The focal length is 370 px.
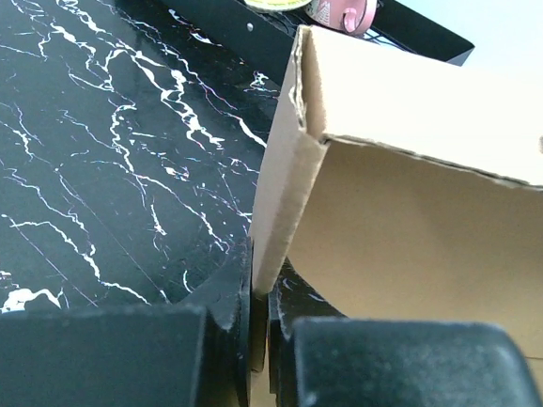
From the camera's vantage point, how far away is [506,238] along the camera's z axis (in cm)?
17.3

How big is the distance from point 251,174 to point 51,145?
155 millimetres

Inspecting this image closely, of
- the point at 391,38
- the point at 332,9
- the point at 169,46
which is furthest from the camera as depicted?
the point at 391,38

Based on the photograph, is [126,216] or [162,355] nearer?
[162,355]

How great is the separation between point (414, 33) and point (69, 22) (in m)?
0.447

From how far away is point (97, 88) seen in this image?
1.053 ft

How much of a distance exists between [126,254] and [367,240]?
153 mm

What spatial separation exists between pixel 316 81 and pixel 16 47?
358mm

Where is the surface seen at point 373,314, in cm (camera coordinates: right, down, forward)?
(5.4, 5.9, 19.4)

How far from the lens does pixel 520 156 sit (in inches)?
3.00

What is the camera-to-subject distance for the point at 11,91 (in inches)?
11.39

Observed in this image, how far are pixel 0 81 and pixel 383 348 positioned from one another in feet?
1.201

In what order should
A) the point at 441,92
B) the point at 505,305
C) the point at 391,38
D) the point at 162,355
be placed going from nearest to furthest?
1. the point at 162,355
2. the point at 441,92
3. the point at 505,305
4. the point at 391,38

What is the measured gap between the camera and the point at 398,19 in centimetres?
53.3

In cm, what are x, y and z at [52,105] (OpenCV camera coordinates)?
(-17.8, -7.9, 29.3)

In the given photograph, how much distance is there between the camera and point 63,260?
21.9cm

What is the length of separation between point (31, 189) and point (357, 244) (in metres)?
0.216

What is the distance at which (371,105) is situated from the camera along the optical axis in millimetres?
75

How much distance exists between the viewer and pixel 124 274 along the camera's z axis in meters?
0.226

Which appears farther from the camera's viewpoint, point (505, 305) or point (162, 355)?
point (505, 305)

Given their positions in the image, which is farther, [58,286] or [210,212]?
[210,212]

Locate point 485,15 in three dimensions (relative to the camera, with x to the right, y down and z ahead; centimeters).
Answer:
(30.0, -26.4, 51.3)

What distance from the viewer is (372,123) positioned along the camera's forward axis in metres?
0.070
